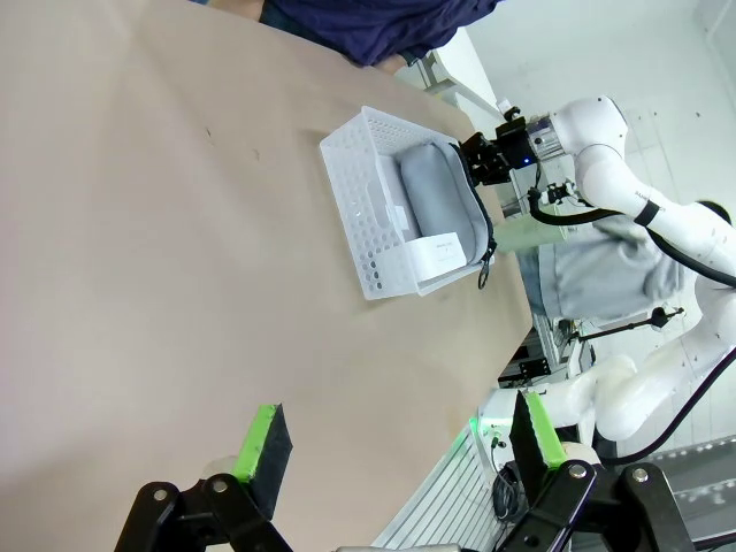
### Looking at this photo, is pixel x=682, y=125 farther from the camera than the basket near x=369, y=219?
yes

### What's the depth of pixel x=206, y=202 in this frame? I need it in meters.
0.325 m

### Which is the more faraway one, pixel x=350, y=259 or pixel x=345, y=411?
pixel x=350, y=259

### What distance is pixel x=313, y=55 from the camera at? I need it in meters.
0.512 m

### Is pixel x=687, y=130 set back farther from the camera than pixel x=337, y=369?
yes

### In the actual world, pixel x=206, y=202 is how far from the basket near x=369, y=219? I need it in meters.
0.180 m

### What's the straight distance from pixel x=687, y=130 over to pixel x=345, y=411? I need it in meters.
2.813 m

